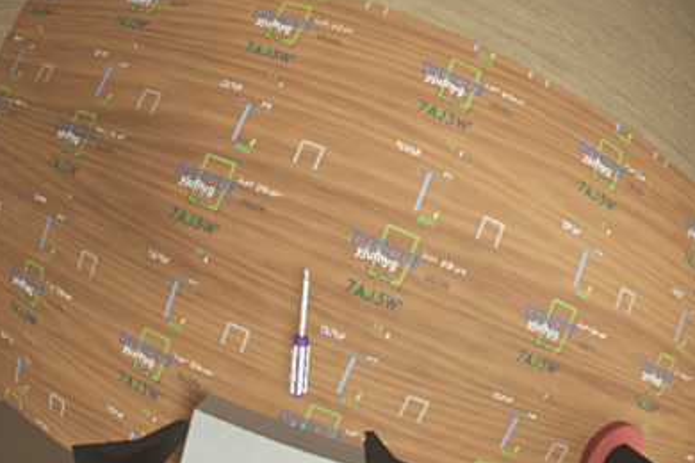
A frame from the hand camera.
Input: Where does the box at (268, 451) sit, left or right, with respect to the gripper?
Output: left
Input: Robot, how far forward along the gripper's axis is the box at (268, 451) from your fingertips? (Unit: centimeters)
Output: approximately 17 centimeters
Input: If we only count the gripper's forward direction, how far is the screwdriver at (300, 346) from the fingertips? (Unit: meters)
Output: approximately 0.21 meters
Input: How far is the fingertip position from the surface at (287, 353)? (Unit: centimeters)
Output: approximately 22 centimeters
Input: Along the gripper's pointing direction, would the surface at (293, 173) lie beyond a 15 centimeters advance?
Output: yep
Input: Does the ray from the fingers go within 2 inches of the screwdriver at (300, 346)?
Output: yep
